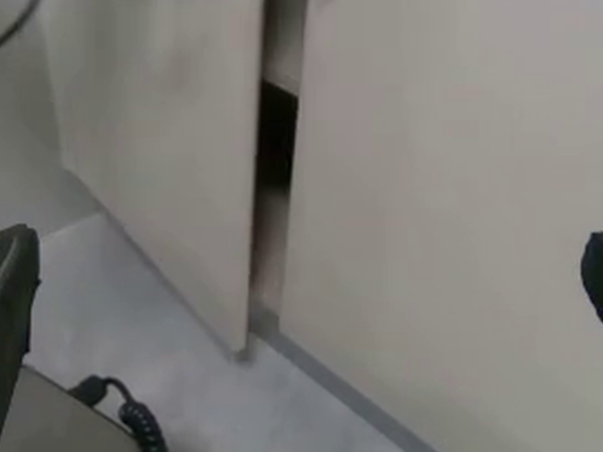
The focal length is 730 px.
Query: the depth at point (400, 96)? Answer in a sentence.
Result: Relative to the camera, point (400, 96) sits at a depth of 0.566 m.
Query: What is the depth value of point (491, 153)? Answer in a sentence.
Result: From the lens, point (491, 153) is about 0.529 m away.
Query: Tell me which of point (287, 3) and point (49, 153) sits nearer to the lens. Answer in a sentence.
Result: Of point (287, 3) and point (49, 153), the shallower in depth is point (287, 3).
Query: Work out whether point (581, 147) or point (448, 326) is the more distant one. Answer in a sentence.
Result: Between point (581, 147) and point (448, 326), the more distant from the lens is point (448, 326).
